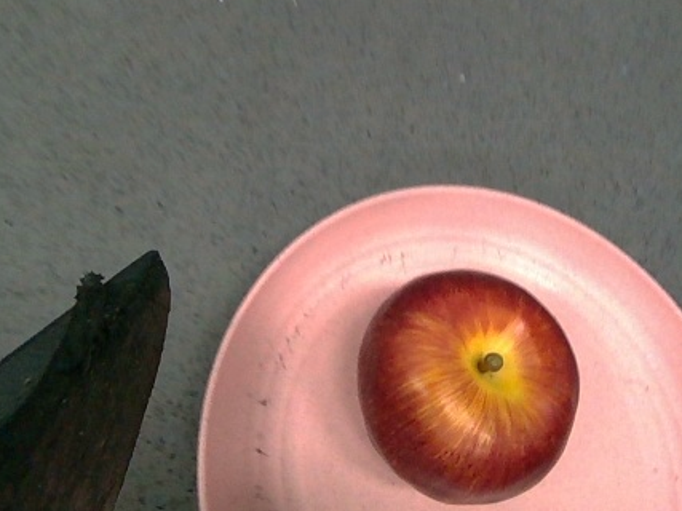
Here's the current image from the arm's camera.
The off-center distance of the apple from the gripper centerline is 2.2 cm to the right.
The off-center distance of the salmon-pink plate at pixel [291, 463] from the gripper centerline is 4.0 cm to the left.
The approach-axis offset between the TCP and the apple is 6.6 cm.
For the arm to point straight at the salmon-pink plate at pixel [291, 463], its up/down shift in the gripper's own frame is 15.6 cm down.
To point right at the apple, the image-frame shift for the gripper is down.
